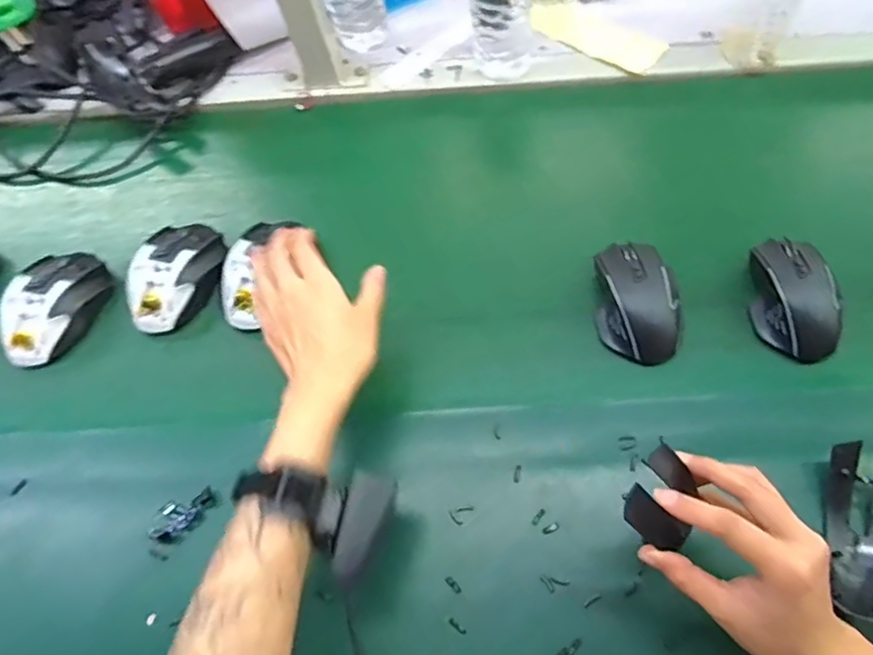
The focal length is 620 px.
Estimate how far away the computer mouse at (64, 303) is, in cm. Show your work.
Opposite edges: (0, 300), (109, 299)
True size ≈ 10.2 cm
Size in the image = √((109 − 0)² + (300 − 299)²) = 109 px
Distance = focal length × true size / size in the image = 620 × 10.2 / 109 = 58.0 cm
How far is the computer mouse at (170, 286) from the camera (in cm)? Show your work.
Opposite edges: (167, 226), (167, 333)
True size ≈ 10.1 cm
Size in the image = 333 − 226 = 107 px
Distance = focal length × true size / size in the image = 620 × 10.1 / 107 = 58.5 cm
